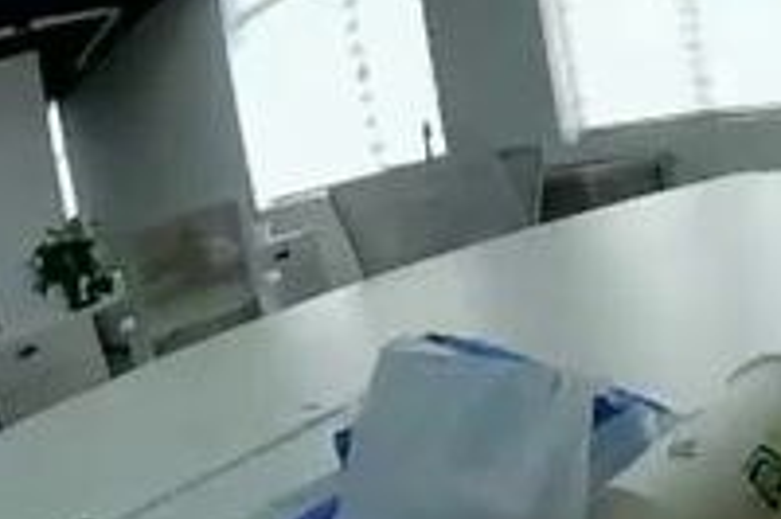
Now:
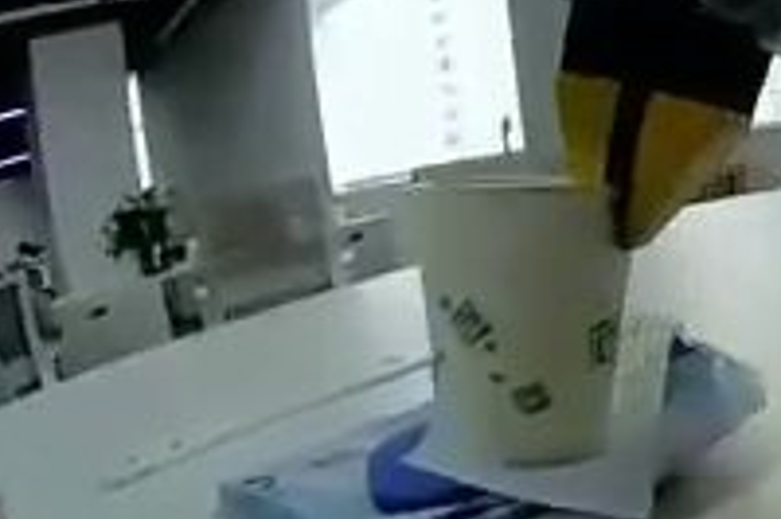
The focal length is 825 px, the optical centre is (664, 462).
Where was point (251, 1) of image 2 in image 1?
[166, 22]
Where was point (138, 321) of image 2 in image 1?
[67, 358]
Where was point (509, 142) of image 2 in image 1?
[431, 148]
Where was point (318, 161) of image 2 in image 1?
[240, 180]
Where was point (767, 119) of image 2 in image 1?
[693, 109]
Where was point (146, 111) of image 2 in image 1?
[67, 140]
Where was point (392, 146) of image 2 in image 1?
[315, 158]
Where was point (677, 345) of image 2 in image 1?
[602, 406]
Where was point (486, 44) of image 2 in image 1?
[403, 50]
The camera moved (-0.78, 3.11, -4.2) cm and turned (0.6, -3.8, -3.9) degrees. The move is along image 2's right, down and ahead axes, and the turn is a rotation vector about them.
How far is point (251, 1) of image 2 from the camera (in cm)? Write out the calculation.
Match in image 1: (166, 22)
Lens distortion: too large to triangulate
Estimated depth: about 442.4 cm
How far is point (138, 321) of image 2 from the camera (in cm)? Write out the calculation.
Match in image 1: (67, 358)
Lens distortion: too large to triangulate
Estimated depth: about 278.5 cm
